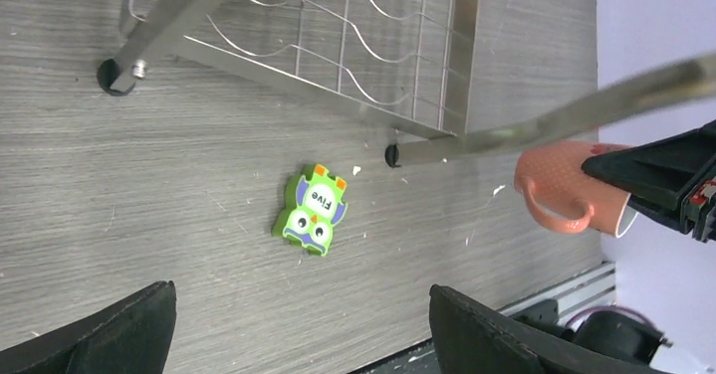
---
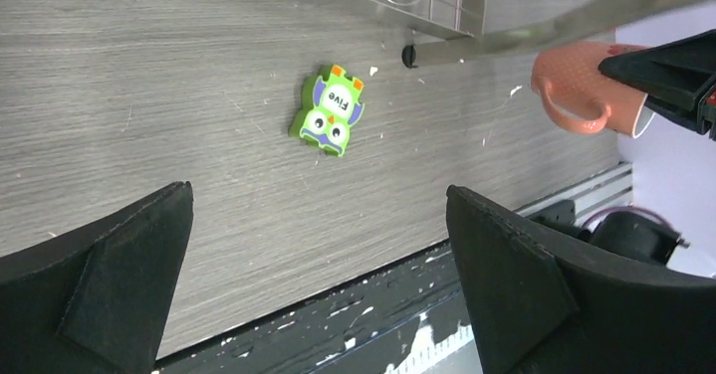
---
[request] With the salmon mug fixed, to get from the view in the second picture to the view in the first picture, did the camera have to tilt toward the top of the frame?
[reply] Yes.
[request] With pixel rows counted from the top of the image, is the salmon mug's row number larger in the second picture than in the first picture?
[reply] No.
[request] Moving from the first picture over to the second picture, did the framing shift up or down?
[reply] Down.
